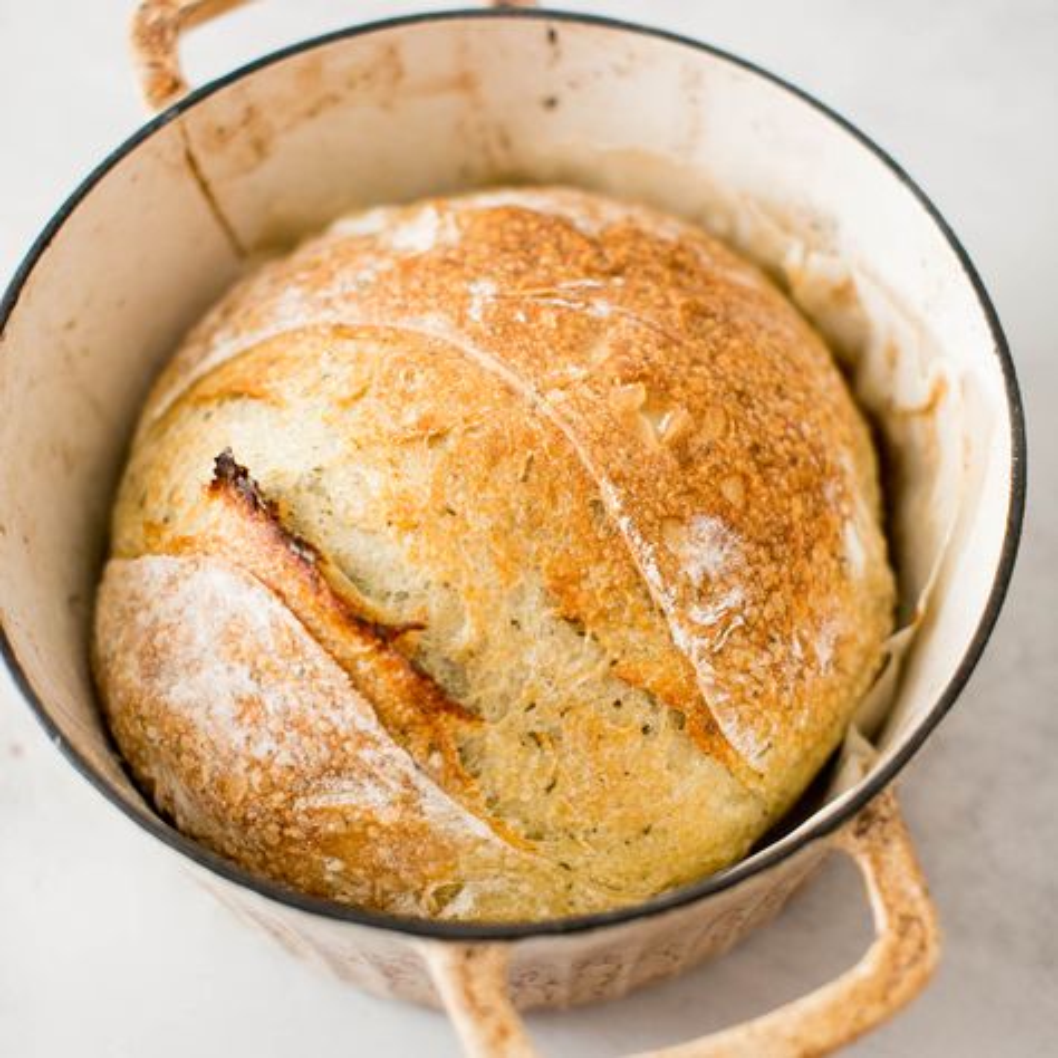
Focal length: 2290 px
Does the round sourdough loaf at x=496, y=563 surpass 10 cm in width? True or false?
True.
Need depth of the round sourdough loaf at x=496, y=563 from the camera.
57.5 cm.
